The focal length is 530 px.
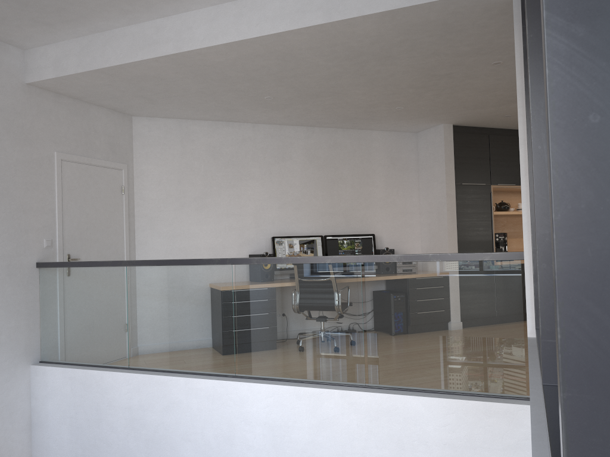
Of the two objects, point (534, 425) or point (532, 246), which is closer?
point (534, 425)

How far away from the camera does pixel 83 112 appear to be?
5.33 meters

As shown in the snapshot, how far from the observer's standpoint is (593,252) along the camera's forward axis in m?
0.76

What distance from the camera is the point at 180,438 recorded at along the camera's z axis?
4032mm

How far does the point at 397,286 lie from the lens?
351 centimetres

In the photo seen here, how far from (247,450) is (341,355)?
995 mm

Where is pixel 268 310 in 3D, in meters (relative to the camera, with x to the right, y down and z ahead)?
(-0.26, 0.61, 3.87)

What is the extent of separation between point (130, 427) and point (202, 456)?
69cm

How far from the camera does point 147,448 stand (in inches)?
163

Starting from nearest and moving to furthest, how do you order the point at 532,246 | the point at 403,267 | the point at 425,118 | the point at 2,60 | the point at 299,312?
the point at 532,246
the point at 403,267
the point at 299,312
the point at 2,60
the point at 425,118

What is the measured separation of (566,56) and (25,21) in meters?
4.44

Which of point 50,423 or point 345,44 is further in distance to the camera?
point 50,423

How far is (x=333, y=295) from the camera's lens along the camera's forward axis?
368 cm

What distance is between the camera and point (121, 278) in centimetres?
440

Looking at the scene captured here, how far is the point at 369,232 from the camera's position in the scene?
7.12 meters

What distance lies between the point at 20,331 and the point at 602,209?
4872 mm

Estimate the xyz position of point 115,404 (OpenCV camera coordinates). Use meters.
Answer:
(-1.54, 1.43, 4.28)

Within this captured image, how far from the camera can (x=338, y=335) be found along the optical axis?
3.67 meters

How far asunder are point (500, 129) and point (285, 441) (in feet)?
17.9

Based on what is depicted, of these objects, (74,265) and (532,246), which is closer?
(532,246)

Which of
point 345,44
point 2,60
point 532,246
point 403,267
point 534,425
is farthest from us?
point 2,60

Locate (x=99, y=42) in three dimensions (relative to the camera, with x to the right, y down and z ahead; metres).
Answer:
(-1.70, -1.55, 4.39)

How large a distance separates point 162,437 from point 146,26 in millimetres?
3240
